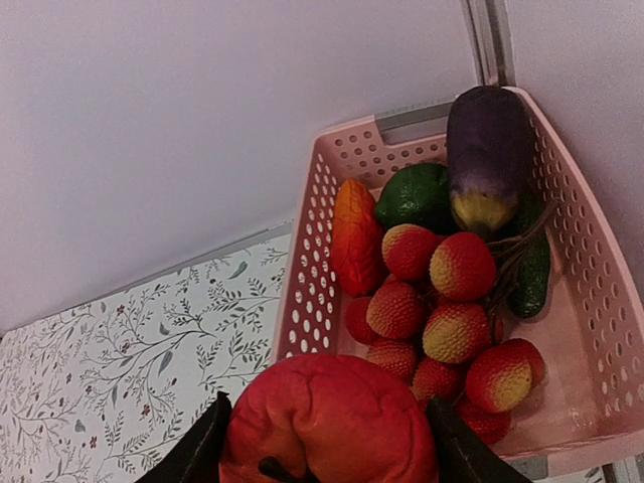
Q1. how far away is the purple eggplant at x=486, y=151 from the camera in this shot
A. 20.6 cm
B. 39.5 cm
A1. A

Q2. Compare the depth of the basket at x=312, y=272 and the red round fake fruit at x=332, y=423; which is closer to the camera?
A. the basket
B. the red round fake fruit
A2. B

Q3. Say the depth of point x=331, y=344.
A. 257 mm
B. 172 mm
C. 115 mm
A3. A

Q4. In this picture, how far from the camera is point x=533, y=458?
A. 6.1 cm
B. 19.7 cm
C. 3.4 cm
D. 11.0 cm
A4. D

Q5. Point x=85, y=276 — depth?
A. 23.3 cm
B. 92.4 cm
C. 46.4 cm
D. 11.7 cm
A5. C

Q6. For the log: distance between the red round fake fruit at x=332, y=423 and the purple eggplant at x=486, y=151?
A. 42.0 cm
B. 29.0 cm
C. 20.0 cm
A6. C

